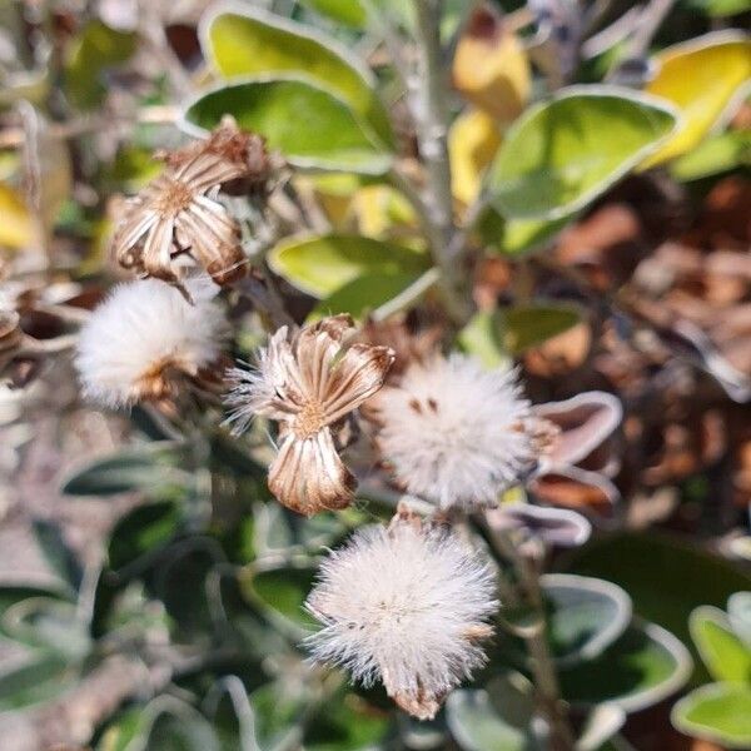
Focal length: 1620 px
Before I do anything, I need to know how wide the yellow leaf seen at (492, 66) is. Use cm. I'd say 1.1cm.
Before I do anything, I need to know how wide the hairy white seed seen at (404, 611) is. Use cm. I'd say 1.8cm.
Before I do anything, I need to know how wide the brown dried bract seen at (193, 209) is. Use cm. I'd say 1.3cm.
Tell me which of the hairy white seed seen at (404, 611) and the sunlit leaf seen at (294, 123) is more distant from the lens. The farther one is the sunlit leaf.
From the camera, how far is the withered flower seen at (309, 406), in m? Somewhere near 0.161m.
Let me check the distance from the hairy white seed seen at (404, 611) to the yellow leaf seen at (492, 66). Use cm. Around 10.5cm.
